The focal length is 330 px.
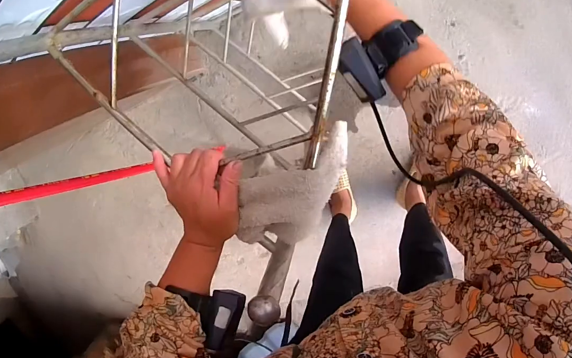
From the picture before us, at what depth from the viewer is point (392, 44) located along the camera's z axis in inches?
11.56

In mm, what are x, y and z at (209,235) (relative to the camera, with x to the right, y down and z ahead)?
(-82, 63, 345)

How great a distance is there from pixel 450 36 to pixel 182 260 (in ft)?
2.973

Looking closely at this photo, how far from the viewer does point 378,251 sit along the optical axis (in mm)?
1129

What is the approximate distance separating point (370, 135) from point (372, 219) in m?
0.297

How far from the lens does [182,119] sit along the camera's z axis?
109.0 cm

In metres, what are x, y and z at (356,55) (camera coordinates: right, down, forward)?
(0.074, -0.125, 0.313)

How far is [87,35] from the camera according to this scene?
0.384m

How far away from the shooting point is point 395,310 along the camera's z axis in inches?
9.93

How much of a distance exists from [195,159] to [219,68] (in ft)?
2.380

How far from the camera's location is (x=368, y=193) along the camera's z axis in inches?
41.42

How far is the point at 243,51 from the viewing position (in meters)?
0.898

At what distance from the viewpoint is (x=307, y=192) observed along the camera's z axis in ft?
1.085

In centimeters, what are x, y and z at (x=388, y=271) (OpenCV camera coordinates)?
(39.3, 35.5, 116.3)

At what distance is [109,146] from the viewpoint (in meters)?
1.187

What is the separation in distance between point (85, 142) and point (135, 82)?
0.776 metres

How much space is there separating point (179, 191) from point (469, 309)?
293 millimetres
